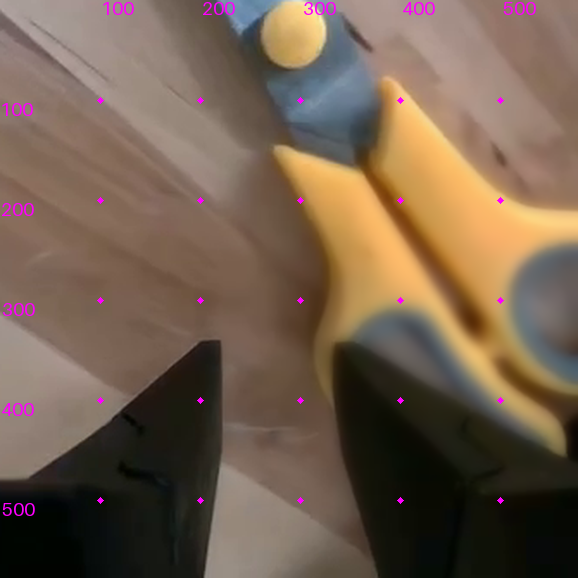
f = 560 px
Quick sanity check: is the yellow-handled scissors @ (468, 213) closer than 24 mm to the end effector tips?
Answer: No.
